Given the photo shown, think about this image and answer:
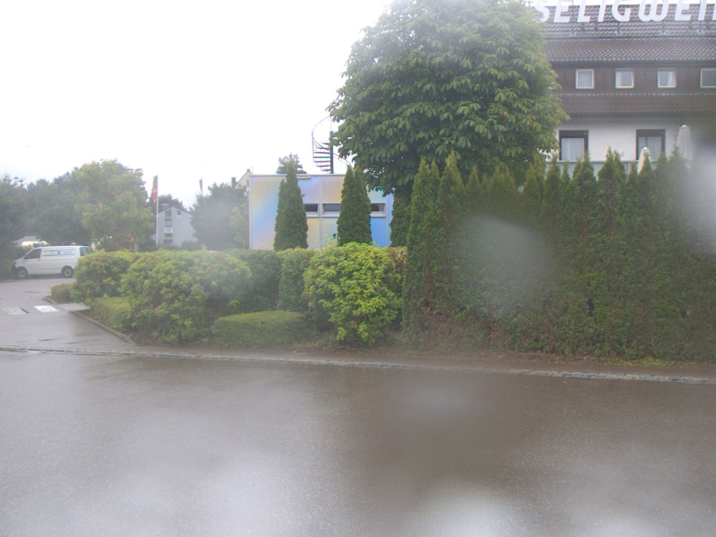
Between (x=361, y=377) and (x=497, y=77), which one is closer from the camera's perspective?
(x=361, y=377)

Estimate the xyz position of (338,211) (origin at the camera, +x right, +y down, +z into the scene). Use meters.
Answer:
(-0.74, -2.07, 30.25)

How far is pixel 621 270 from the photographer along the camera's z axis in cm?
1168

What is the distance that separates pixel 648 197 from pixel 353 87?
845 cm

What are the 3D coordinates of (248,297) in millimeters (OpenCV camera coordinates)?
(-2364, 602, 17383)

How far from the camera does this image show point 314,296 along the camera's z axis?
1385 centimetres

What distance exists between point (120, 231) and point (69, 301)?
3.13 m

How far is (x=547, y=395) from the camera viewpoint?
1218 cm

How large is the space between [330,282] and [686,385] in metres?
5.79

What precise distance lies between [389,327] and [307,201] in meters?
14.4

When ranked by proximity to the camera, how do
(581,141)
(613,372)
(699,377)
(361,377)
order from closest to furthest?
(699,377) < (613,372) < (361,377) < (581,141)

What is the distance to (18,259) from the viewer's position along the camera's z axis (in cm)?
5642

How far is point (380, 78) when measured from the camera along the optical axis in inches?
689

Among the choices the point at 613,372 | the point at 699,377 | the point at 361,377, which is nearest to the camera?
the point at 699,377

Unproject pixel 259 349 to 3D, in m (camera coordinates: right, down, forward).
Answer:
(-1.71, 1.35, 14.05)

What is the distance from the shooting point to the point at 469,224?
41.5 feet

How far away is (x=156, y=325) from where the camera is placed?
15.8 meters

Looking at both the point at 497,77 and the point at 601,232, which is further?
the point at 497,77

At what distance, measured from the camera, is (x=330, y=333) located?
1522 centimetres

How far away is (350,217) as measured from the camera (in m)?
26.0

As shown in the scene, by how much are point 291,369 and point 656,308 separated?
21.0 ft

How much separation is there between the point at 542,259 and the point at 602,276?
974mm
